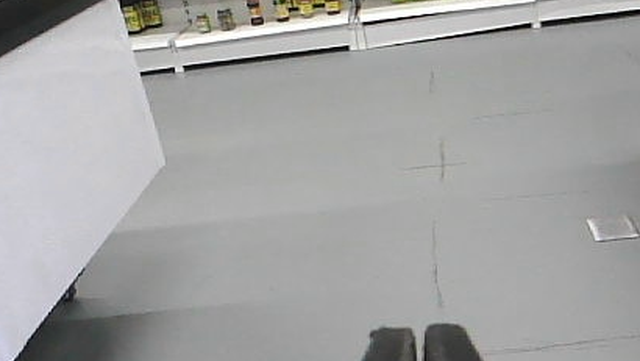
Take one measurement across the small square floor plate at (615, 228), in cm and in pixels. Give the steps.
Physical span ≈ 11.5 cm
Endpoints: (591, 230), (636, 227)
Apparent span = √((636 − 591)² + (230 − 227)²) = 45 px
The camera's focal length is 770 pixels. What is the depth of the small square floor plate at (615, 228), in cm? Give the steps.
Depth = focal length × physical span / apparent span = 770 × 11.5 / 45 = 196.8 cm
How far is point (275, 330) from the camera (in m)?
1.793
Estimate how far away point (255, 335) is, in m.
1.789
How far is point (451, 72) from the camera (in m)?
3.407
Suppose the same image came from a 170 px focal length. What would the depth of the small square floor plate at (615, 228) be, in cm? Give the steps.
Depth = focal length × physical span / apparent span = 170 × 11.5 / 45 = 43.4 cm
